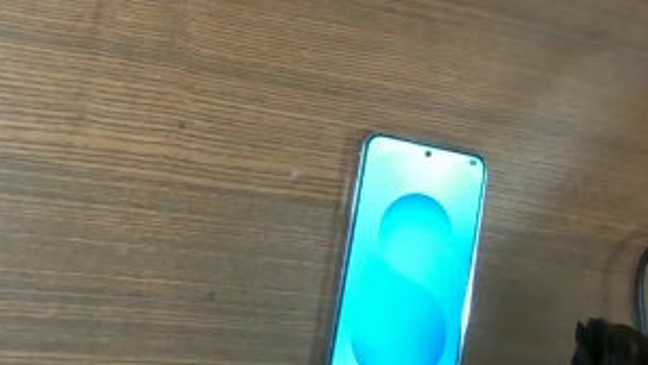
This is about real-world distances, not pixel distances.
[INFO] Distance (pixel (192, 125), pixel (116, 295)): 8 cm.
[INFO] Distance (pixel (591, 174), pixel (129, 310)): 26 cm.
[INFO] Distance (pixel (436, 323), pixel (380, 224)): 6 cm.
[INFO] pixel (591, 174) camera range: 41 cm.
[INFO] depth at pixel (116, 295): 31 cm.
